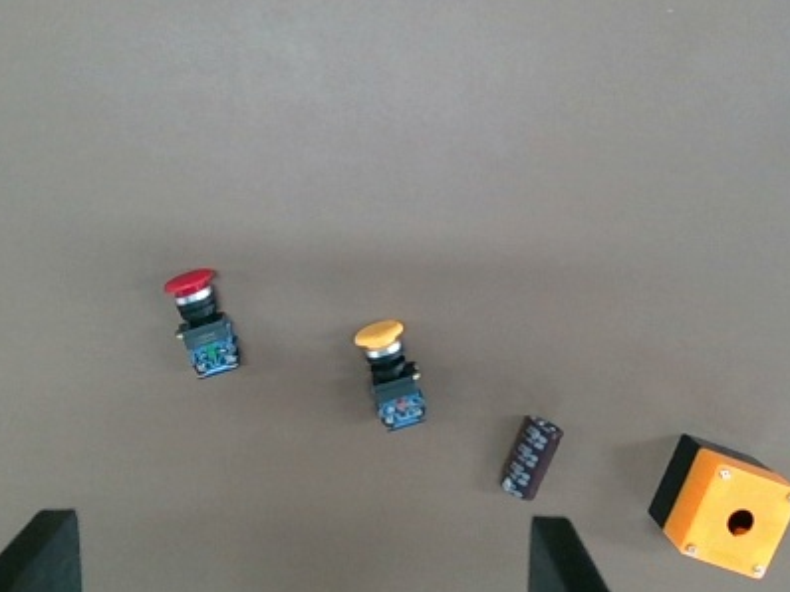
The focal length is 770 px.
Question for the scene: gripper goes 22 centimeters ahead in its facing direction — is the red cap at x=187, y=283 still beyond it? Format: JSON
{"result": true}
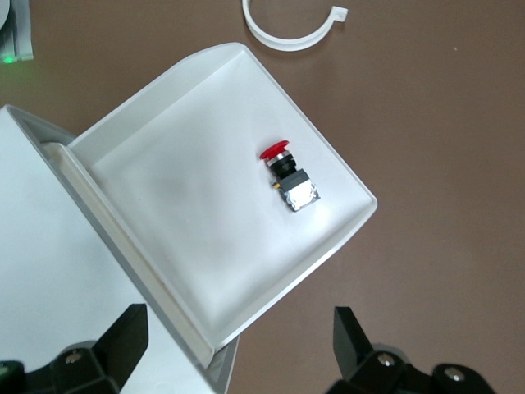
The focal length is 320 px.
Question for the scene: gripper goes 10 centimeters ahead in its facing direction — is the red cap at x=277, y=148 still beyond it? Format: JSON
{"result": true}
